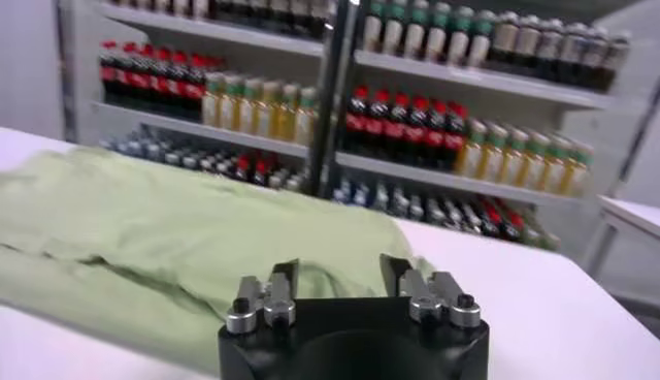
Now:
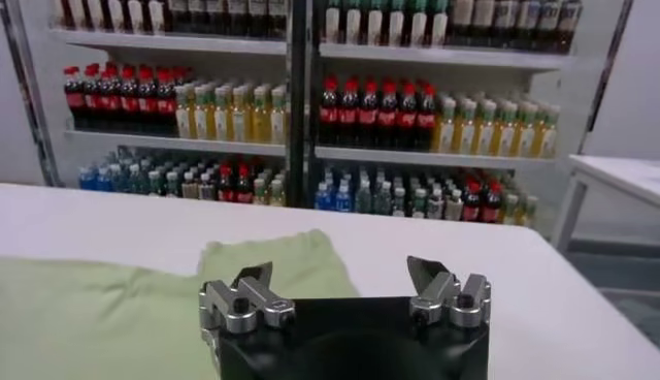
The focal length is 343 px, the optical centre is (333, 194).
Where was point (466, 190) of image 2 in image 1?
[485, 219]
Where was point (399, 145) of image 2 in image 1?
[422, 162]
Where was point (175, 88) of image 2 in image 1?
[207, 75]
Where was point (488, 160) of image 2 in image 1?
[511, 191]
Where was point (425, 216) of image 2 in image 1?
hidden
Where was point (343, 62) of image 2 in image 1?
[376, 72]
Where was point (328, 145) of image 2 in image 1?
[350, 152]
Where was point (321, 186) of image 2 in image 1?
[337, 193]
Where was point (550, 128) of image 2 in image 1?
[580, 167]
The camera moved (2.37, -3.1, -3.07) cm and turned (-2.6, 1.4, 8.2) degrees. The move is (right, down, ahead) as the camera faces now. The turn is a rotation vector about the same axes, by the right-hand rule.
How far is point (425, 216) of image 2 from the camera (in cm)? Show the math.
Match in image 1: hidden, so can't triangulate
Depth by eye: about 132.4 cm
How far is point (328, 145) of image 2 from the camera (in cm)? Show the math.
Match in image 1: (350, 152)
Lens distortion: small
With the camera's turn undone = (350, 152) rotated by (2.6, -1.4, -8.2) degrees = (334, 135)
Disparity in y = 135 - 145 = -10 px
Pixels from centre = 135 - 194 = -59 px
Depth = (focal length * move down - pixels from centre * move ahead) / disparity = (343 * (-3.1) - (-59) * (-3.07)) / (-10) = (-1063.3 - 181.13) / (-10) = -1244.43 / (-10) = 124.4 cm
